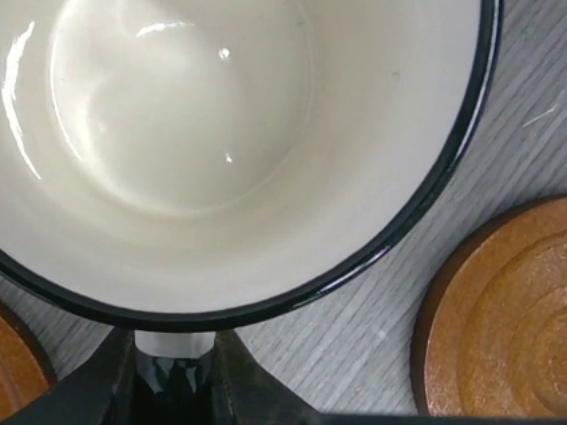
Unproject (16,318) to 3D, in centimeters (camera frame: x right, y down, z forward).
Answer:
(-8.6, 3.4, 17.3)

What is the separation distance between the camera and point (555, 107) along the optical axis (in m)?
0.207

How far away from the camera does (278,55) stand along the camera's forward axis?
12.0cm

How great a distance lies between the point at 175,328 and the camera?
89mm

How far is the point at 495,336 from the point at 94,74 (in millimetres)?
150

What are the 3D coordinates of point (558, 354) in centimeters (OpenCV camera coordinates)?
(8.8, 4.7, 20.2)

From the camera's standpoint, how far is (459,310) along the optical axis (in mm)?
193

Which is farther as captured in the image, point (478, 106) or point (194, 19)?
point (194, 19)

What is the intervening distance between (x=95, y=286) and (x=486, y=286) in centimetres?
14.2

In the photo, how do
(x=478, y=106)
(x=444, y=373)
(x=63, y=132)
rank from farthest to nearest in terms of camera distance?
(x=444, y=373), (x=63, y=132), (x=478, y=106)

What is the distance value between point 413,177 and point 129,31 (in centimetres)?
6.2

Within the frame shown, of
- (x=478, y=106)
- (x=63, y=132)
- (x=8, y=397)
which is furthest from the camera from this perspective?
(x=8, y=397)

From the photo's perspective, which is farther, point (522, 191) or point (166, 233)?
point (522, 191)

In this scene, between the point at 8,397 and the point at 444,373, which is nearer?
the point at 8,397

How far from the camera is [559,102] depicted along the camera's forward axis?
20.7cm

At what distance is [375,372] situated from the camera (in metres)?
0.199

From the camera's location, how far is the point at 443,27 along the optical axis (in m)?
0.096

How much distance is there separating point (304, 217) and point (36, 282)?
0.047m

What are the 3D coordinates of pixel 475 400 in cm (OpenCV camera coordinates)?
(6.1, 6.1, 19.5)

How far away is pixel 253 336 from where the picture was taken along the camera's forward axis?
191mm

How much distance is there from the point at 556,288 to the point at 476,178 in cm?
4.3

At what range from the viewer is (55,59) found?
109 mm

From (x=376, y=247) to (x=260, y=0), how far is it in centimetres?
5.9
